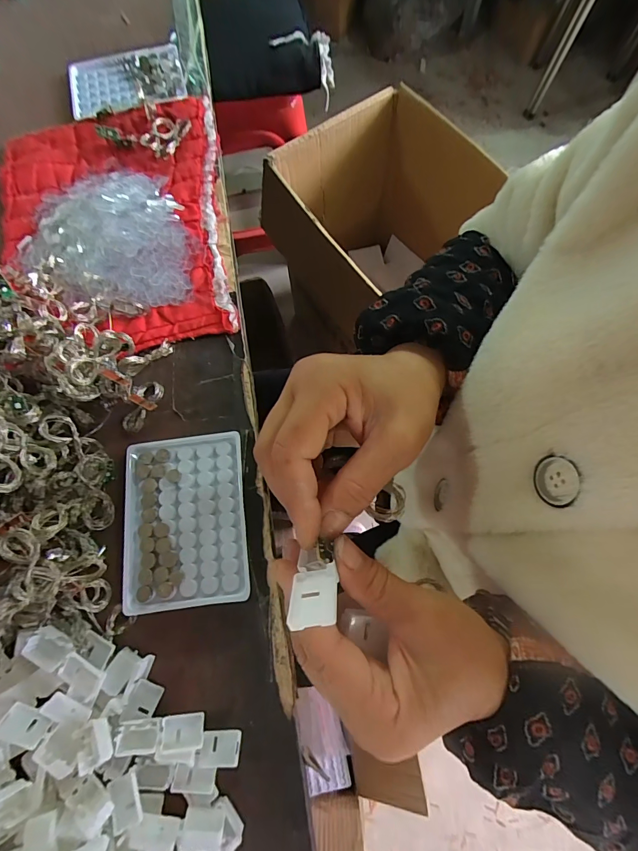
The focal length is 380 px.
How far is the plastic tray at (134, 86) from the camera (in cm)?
44.7
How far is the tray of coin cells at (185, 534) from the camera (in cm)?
30.2
